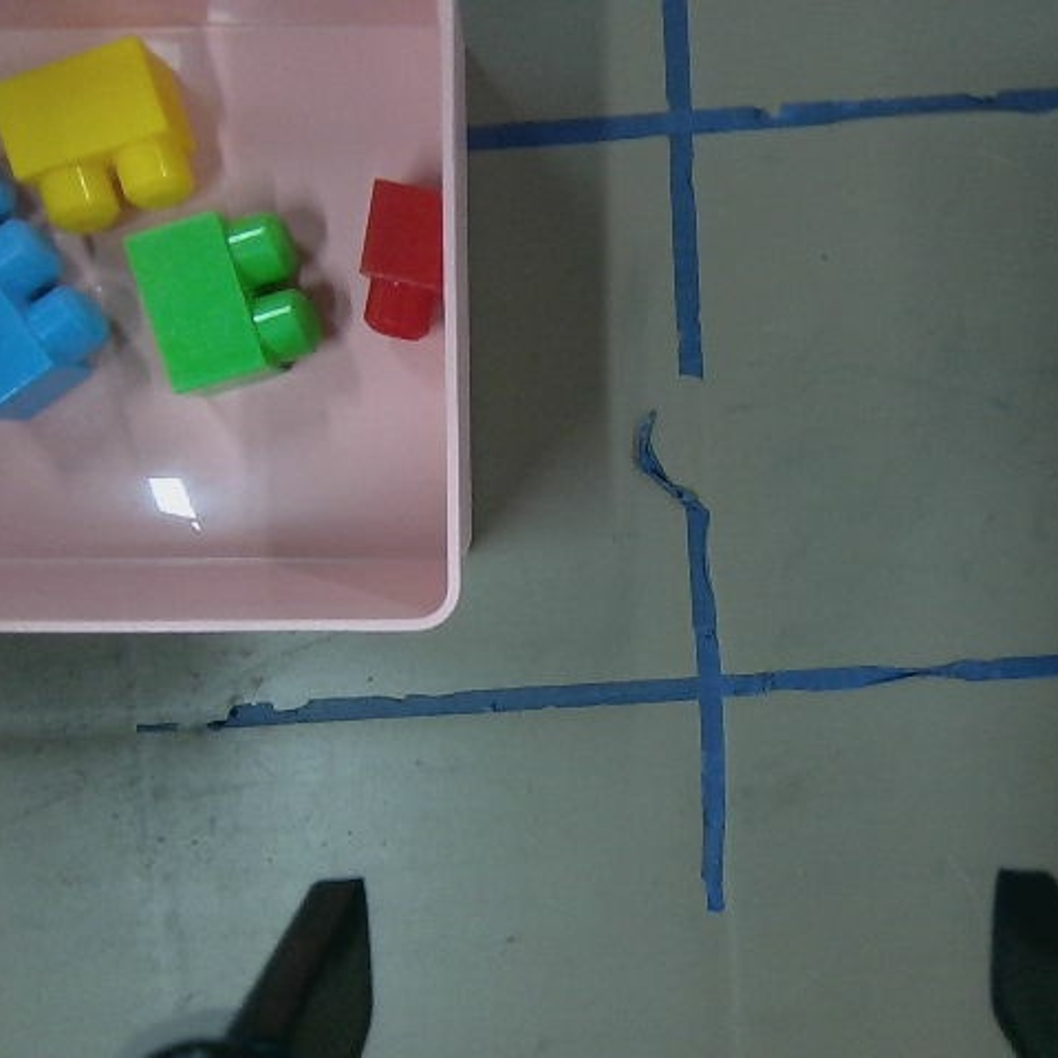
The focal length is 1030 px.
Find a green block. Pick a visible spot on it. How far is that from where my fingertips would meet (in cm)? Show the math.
Where the fingertips would meet: pixel (675, 898), depth ≈ 16.0 cm
Green block: pixel (225, 318), depth ≈ 39.6 cm
Forward = object depth - fingertip depth = 39.6 - 16.0 = 23.6 cm
Right of the fingertips ≈ -15.6 cm
Down from the fingertips ≈ -13.9 cm
Straight-line distance = √(forward² + right² + down²) = √(23.6² + (-15.6)² + (-13.9)²) = 31.5 cm
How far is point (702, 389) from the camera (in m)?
0.432
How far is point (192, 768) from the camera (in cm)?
44.9
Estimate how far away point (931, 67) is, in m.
0.419
